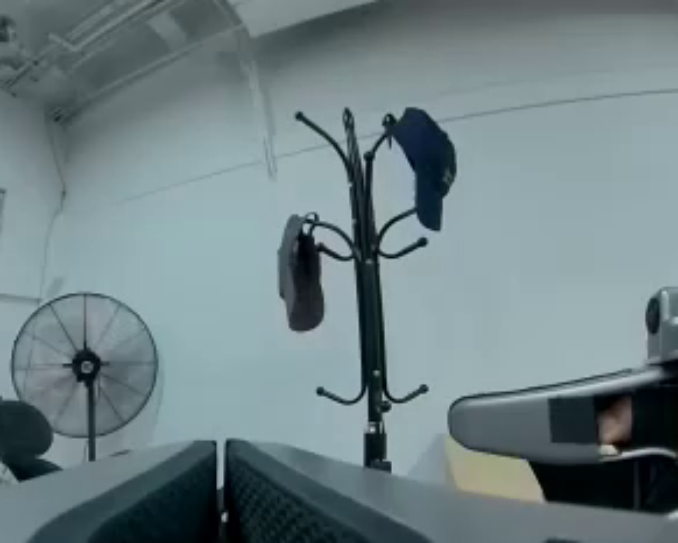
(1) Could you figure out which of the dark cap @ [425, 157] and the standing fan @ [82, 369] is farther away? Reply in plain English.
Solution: Given the dark cap @ [425, 157] and the standing fan @ [82, 369], the farther one from the lens is the standing fan.
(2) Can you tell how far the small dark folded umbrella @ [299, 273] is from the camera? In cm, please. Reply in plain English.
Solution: Along the camera's viewing axis, the small dark folded umbrella @ [299, 273] is 100.5 centimeters out.
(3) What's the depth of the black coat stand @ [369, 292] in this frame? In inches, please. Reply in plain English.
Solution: In camera coordinates, the black coat stand @ [369, 292] has a depth of 33.6 inches.
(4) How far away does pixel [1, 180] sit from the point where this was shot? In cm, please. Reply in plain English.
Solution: The range from the camera to pixel [1, 180] is 174.6 centimeters.
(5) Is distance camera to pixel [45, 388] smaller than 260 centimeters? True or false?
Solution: true
